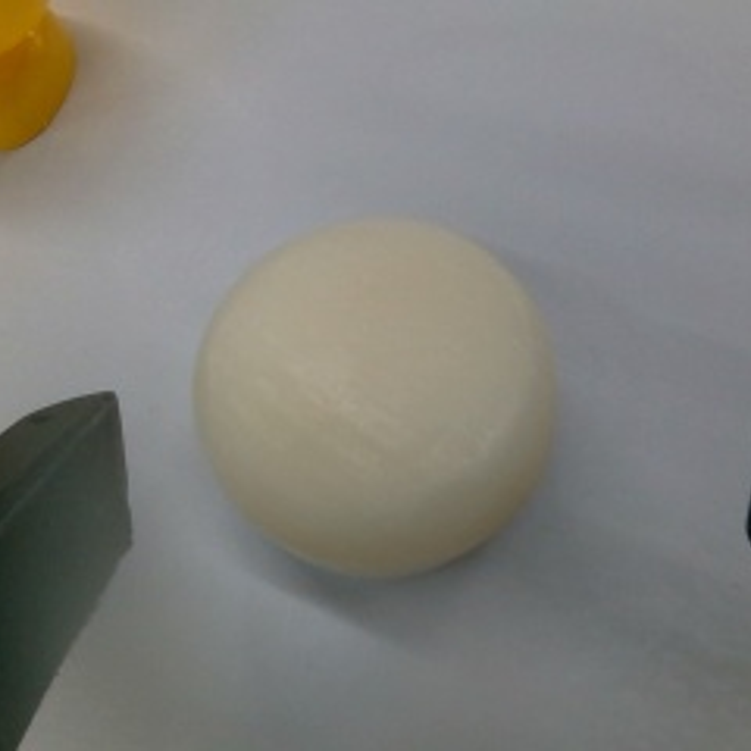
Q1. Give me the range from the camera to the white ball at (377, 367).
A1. The white ball at (377, 367) sits about 118 millimeters away.

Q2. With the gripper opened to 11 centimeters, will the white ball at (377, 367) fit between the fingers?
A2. yes

